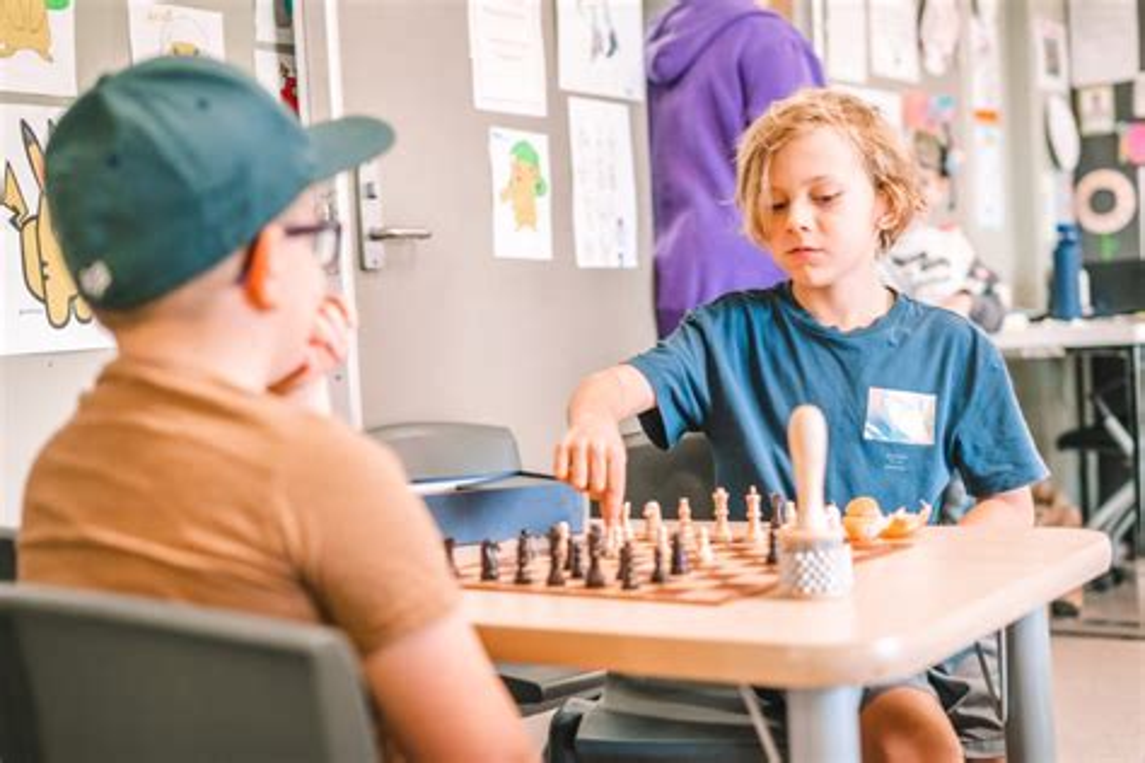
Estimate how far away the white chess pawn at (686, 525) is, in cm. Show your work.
Edge pixels: (681, 497), (689, 546)
Physical span ~ 5.2 cm
Span in the image = sqrt((689 - 681)**2 + (546 - 497)**2) = 50 px
Focal length ~ 1530 px
Depth = focal length * physical span / span in the image = 1530 * 5.2 / 50 = 159.1 cm
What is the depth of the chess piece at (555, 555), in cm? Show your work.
Edge pixels: (556, 525), (555, 586)
Physical span ~ 5.6 cm
Span in the image = sqrt((556 - 555)**2 + (586 - 525)**2) = 61 px
Depth = focal length * physical span / span in the image = 1530 * 5.6 / 61 = 140.5 cm
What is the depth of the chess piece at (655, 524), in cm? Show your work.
Edge pixels: (650, 500), (655, 543)
Physical span ~ 4.6 cm
Span in the image = sqrt((655 - 650)**2 + (543 - 500)**2) = 43 px
Depth = focal length * physical span / span in the image = 1530 * 4.6 / 43 = 163.7 cm
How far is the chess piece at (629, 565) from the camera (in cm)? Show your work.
Edge pixels: (623, 541), (631, 589)
Physical span ~ 4.2 cm
Span in the image = sqrt((631 - 623)**2 + (589 - 541)**2) = 49 px
Depth = focal length * physical span / span in the image = 1530 * 4.2 / 49 = 131.1 cm
